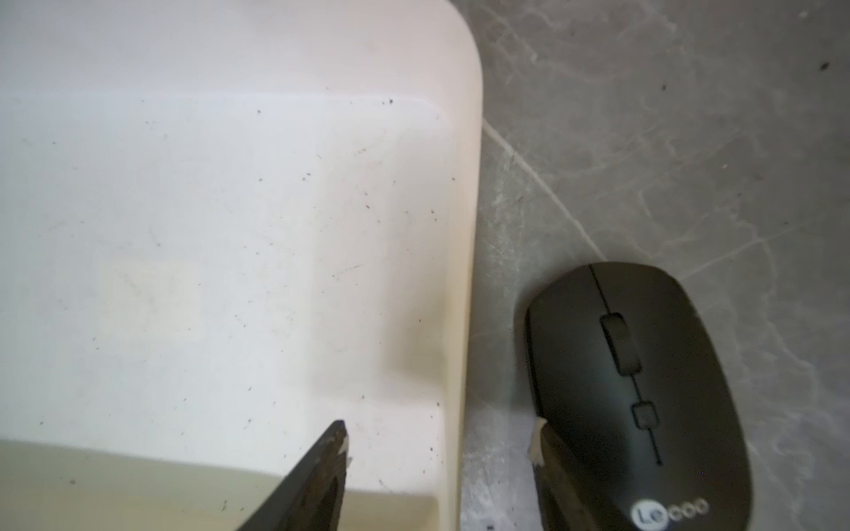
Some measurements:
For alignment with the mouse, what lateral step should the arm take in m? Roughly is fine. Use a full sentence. Relative to the jaws, the side-to-side position of the mouse is 0.06 m right.
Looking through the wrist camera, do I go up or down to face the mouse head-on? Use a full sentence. To line up on the mouse, the camera view shows the gripper should go up.
